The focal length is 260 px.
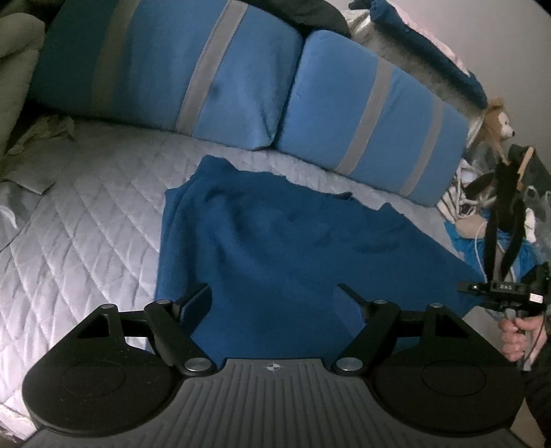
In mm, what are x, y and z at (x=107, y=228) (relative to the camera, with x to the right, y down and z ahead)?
(-205, -3, 268)

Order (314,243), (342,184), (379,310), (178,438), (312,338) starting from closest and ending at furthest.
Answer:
(178,438) < (379,310) < (312,338) < (314,243) < (342,184)

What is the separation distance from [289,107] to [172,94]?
240 millimetres

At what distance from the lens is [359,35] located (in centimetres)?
48.7

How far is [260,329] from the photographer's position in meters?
0.241

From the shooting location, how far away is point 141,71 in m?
0.342

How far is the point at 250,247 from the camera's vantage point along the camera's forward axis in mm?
310

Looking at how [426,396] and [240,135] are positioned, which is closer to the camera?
[426,396]

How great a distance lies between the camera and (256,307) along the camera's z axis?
25.6 centimetres

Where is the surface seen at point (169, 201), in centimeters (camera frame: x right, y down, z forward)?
(-13.4, -3.8, 30.9)

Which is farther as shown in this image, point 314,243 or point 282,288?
point 314,243

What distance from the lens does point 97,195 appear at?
291mm

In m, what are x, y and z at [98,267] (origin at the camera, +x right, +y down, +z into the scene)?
(-0.193, 0.040, 0.233)

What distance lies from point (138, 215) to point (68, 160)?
0.177m

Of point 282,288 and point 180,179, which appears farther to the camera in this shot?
point 180,179

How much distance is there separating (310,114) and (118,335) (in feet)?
1.736

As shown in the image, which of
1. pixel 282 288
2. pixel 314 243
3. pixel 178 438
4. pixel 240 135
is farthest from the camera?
pixel 240 135

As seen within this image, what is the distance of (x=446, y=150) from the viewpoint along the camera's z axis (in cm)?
58.9

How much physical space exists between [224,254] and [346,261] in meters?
0.181

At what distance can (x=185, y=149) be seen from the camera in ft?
1.435

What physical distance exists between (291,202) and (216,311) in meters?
0.240

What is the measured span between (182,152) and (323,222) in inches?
11.06

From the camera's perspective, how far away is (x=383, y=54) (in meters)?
0.523
